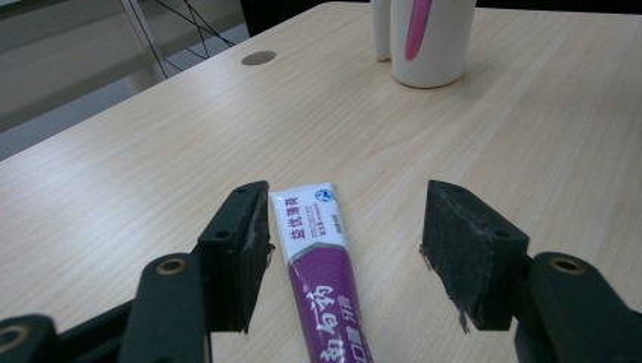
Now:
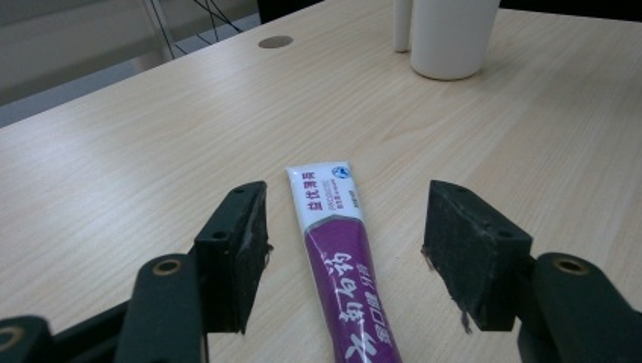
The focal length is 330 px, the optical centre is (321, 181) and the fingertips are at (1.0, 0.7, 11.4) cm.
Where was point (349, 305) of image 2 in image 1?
[330, 343]
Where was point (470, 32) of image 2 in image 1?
[447, 39]
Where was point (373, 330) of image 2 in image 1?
out of view
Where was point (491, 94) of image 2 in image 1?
[474, 100]
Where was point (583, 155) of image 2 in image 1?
[566, 159]
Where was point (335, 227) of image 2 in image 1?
[318, 256]
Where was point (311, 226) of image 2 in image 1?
[294, 256]
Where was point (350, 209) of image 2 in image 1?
[333, 235]
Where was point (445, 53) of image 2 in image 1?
[427, 60]
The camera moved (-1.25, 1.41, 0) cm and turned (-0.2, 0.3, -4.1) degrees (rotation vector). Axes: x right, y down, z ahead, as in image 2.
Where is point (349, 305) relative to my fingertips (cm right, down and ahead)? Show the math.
Match in image 1: (330, 343)
Lens distortion: small
Corrected for the turn = (330, 343) rotated by (0.2, -0.3, 4.1) degrees = (317, 342)
Shift in y = 342 − 305 = 37 px
Pixels from centre = 342 − 181 = 161 px
Depth = (focal length × move down − pixels from centre × move ahead) / shift = (330 × 1.41 − 161 × 0) / 37 = (465.3 − 0) / 37 = 465.3 / 37 = 12.6 cm
Right of the camera = (x − centre x) × depth / focal length = (349 − 321) × 12.6 / 330 = 1.1 cm
Down from the camera = (y − centre y) × depth / focal length = (305 − 181) × 12.6 / 330 = 4.7 cm
Offset = (right, down, depth) − fingertips = (1.1, 4.7, 12.6) − (1.0, 0.7, 11.4) = (0.1, 4.0, 1.2) cm
Is that point where the fingertips would close? no
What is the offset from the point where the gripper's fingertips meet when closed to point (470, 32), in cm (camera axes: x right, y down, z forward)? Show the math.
Match in image 1: (447, 39)
Lens distortion: small
Corrected for the turn = (447, 39) rotated by (0.2, -0.3, 4.1) degrees = (455, 47)
Shift in x = 455 − 470 = -15 px
Pixels from centre = 455 − 321 = 134 px
Depth = (focal length × move right − pixels from centre × move ahead) / shift = (330 × (-1.25) − 134 × 0) / (-15) = (-412.5 − 0) / (-15) = -412.5 / (-15) = 27.5 cm
Right of the camera ≈ 12.5 cm
Down from the camera ≈ -12.6 cm
Offset = (right, down, depth) − fingertips = (12.5, -12.6, 27.5) − (1.0, 0.7, 11.4) = (11.5, -13.3, 16.1) cm
Is that point where the fingertips would close? no
